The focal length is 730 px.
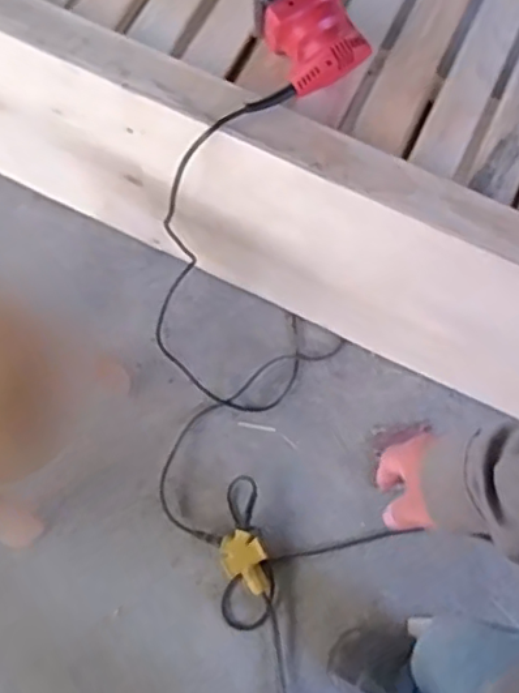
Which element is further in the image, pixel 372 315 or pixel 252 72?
pixel 372 315

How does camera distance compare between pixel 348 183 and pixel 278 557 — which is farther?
pixel 278 557

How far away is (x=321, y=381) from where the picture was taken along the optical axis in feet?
4.512

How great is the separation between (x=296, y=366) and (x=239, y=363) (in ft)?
0.358

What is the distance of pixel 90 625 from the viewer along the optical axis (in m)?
1.295

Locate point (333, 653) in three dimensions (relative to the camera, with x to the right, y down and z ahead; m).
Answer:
(0.125, 0.509, 1.279)

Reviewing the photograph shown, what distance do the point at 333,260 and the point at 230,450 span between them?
0.424 m

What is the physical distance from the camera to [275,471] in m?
1.326

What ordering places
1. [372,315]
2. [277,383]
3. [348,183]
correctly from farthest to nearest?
[277,383]
[372,315]
[348,183]

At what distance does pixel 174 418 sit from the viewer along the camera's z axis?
1.361 m

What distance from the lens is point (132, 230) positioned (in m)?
1.363

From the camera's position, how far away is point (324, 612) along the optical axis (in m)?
1.284

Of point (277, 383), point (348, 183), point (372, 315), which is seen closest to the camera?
point (348, 183)

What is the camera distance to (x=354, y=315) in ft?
4.159

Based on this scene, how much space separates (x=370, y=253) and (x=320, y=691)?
74.6 cm

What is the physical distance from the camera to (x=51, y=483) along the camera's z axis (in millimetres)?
1318

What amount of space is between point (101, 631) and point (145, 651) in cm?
8.2

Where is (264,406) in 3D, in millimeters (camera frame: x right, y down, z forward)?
(9, 108, 1363)

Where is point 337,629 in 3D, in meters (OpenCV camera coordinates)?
(0.132, 0.472, 1.280)

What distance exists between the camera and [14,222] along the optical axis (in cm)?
147.6

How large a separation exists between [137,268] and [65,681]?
0.715 meters

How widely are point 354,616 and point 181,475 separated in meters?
0.375
